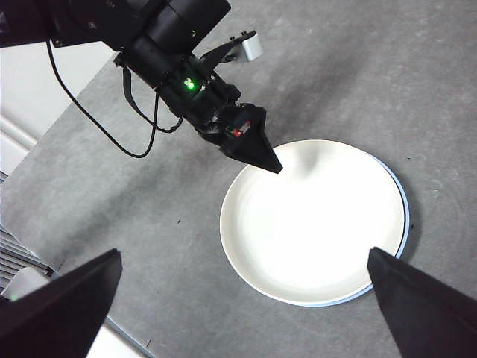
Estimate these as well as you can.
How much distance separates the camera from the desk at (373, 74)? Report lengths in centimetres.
~48.8cm.
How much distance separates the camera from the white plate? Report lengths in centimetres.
~39.6cm.
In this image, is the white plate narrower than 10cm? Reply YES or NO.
NO.
